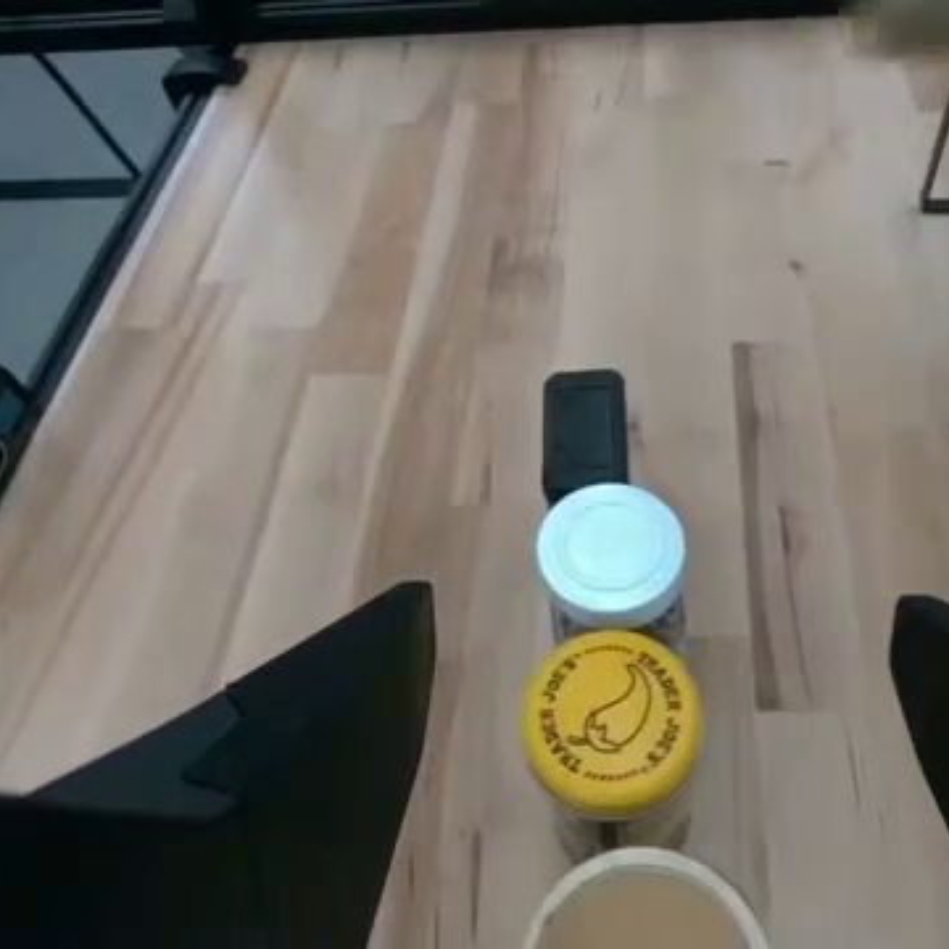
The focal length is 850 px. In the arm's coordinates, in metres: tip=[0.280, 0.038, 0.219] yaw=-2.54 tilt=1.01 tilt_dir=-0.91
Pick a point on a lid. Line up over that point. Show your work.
Lid: at (612, 715)
Where the gripper would land: (675, 853)
Offset right in the picture ≈ -0.014 m
Offset up in the picture ≈ 0.035 m
Picture right, in the arm's axes = (cos(yaw), sin(yaw)) = (cos(-2.54), sin(-2.54)) = (-0.824, -0.566)
Picture up, in the arm's axes = (-sin(yaw), cos(yaw)) = (0.566, -0.824)
Move = offset right × picture right + offset up × picture up = -0.014 × (-0.824, -0.566) + 0.035 × (0.566, -0.824) = (0.031, -0.021) m
Goal = tip + move = (0.280, 0.038) + (0.031, -0.021) = (0.311, 0.017) m
Distance to move = √(0.031² + (-0.021)²) = 0.037 m
Lined up already (within 0.02 m)? 0.037 ≥ 0.02, so no
